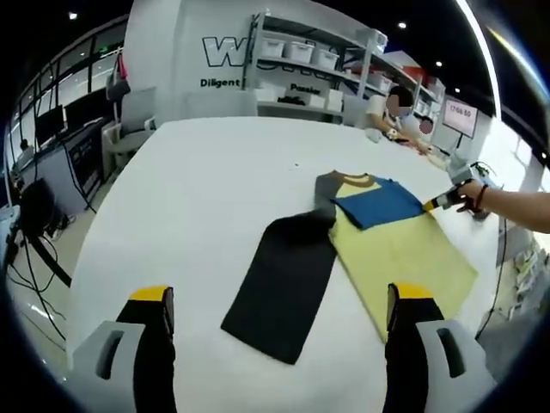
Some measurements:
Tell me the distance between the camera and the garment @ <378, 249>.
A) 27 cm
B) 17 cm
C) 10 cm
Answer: A
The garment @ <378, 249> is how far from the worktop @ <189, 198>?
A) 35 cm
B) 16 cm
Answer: A
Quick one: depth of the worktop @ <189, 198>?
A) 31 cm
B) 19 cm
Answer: A
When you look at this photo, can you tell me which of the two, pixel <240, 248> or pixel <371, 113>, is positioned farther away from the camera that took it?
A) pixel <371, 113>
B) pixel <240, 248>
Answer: A
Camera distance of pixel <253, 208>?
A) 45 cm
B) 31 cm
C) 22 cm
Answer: B
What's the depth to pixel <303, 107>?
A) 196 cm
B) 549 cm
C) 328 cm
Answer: A
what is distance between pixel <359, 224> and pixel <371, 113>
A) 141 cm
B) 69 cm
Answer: A
